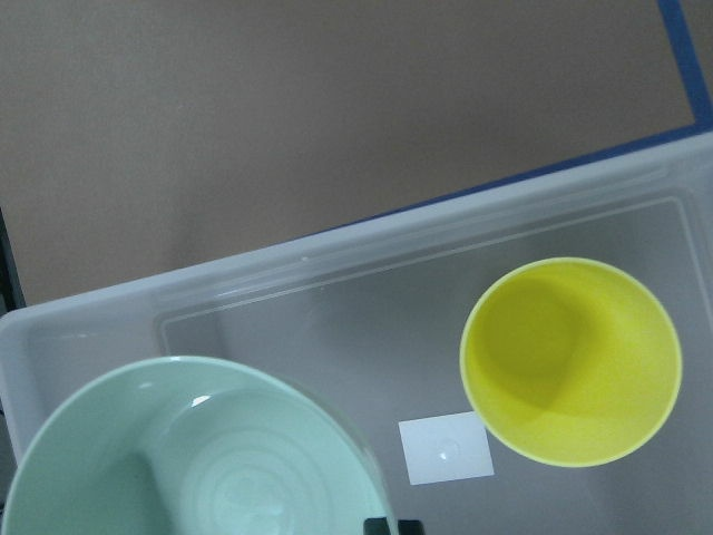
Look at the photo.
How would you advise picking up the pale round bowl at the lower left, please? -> Grip it gently by the rim and keep it level as you lift it.
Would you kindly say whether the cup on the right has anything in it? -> It looks empty, with its open top facing the camera.
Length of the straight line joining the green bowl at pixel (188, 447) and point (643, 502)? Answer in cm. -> 22.1
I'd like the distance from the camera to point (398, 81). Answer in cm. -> 27.5
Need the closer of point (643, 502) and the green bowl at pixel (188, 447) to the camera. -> green bowl at pixel (188, 447)
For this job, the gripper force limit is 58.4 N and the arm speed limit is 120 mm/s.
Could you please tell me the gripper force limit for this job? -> 58.4 N
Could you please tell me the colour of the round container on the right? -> It is bright yellow.
